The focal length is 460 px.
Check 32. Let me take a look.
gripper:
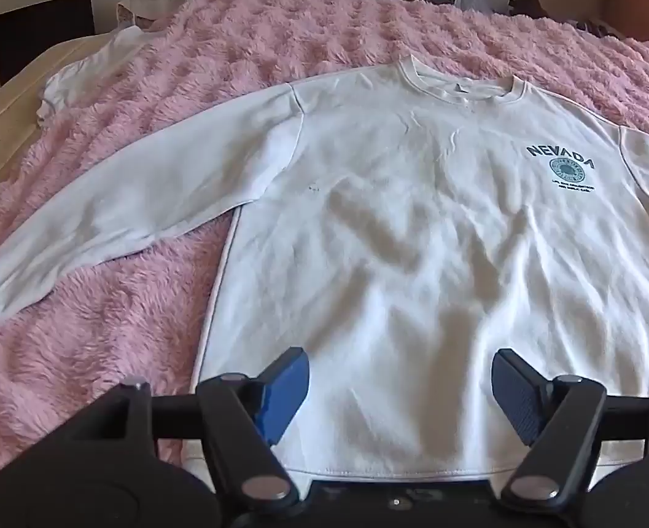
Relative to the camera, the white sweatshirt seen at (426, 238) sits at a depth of 40cm.
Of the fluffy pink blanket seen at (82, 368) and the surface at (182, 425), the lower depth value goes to the surface at (182, 425).
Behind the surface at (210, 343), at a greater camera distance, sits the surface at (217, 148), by 17cm.
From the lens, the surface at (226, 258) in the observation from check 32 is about 39cm away.
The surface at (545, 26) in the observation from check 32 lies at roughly 93cm from the camera.
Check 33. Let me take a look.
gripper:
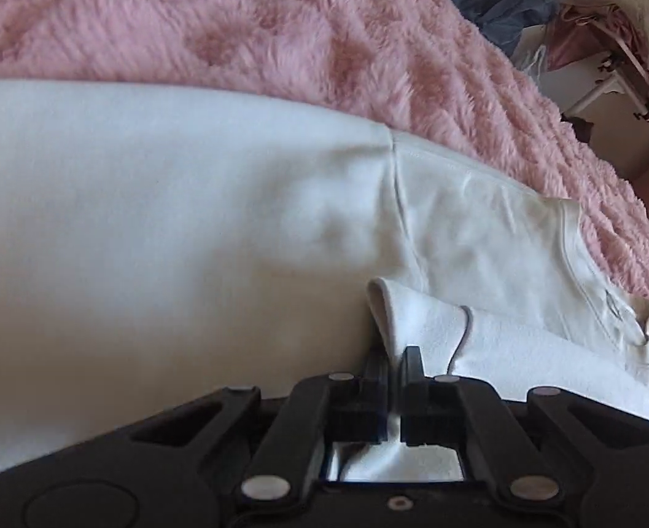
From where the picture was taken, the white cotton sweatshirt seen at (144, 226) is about 14cm away.
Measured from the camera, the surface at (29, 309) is 11cm away.
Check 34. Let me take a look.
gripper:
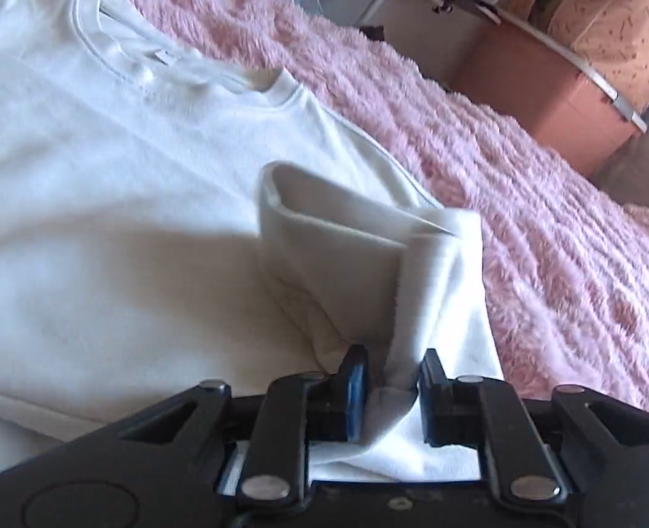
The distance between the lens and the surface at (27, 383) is 10cm.
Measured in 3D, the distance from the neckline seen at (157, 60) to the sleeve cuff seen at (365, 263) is 21cm.
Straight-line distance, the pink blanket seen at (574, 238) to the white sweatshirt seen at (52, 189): 49cm.
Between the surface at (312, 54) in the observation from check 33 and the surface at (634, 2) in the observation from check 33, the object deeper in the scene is the surface at (634, 2) in the observation from check 33.
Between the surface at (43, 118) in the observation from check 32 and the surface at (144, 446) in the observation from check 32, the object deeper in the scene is the surface at (43, 118) in the observation from check 32.
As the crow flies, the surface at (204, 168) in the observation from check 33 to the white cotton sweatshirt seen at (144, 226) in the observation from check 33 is 4cm.
